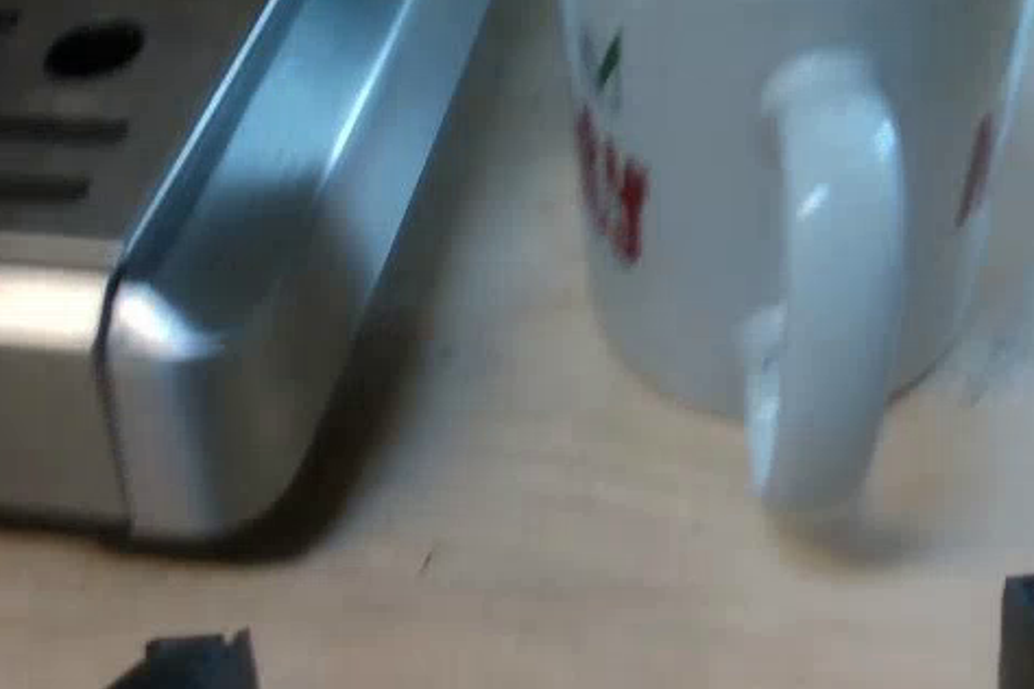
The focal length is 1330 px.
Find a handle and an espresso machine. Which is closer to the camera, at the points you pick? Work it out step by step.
Handle: at (821, 347), depth ≈ 19.3 cm
Espresso machine: at (177, 68), depth ≈ 25.4 cm
Depths: 19.3 < 25.4
Answer: handle
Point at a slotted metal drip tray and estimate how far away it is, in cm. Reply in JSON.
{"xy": [66, 86], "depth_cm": 25.2}
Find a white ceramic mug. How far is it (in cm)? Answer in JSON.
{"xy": [797, 29], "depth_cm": 19.5}
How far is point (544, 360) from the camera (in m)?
0.279
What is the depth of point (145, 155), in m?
0.237
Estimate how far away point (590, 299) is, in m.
0.290
